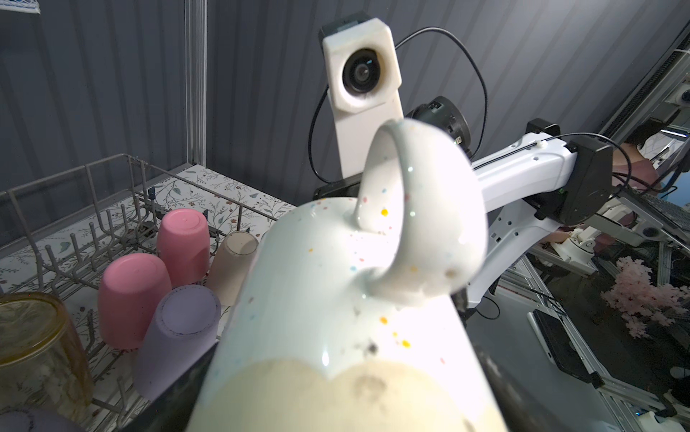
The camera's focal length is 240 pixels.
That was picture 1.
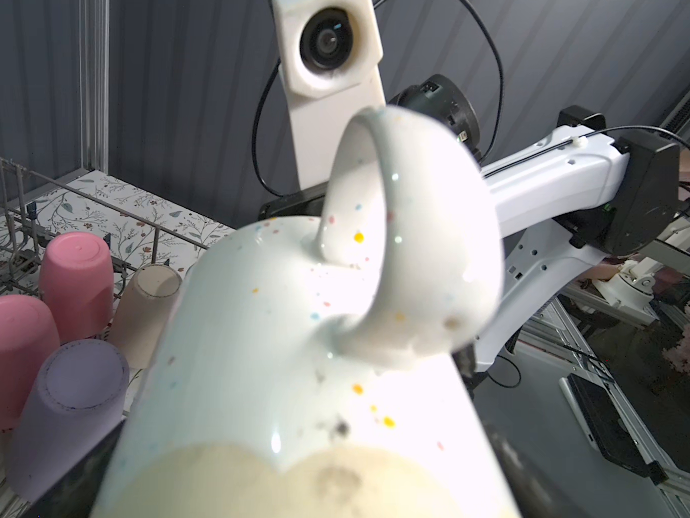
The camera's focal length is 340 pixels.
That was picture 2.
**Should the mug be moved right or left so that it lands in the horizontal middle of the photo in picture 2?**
right

